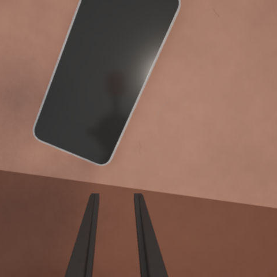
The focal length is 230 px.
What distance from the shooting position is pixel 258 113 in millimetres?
223

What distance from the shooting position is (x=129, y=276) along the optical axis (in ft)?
0.823

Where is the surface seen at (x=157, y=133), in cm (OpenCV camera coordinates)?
(1.7, -0.5, 21.8)

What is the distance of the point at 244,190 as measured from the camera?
23.9 centimetres

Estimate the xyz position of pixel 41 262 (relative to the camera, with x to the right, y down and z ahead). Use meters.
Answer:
(-0.102, 0.130, 0.238)

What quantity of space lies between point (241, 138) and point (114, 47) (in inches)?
5.56

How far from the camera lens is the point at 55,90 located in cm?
19.3

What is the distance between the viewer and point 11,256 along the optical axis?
23.3 cm

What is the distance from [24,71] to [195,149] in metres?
0.168

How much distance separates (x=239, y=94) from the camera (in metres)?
0.217

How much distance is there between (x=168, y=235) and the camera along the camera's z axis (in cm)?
24.4

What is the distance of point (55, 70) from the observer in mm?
189

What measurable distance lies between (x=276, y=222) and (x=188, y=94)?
0.161m

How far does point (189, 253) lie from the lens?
25.1cm

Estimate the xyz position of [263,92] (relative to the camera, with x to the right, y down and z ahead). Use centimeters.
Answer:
(11.0, -4.1, 21.9)
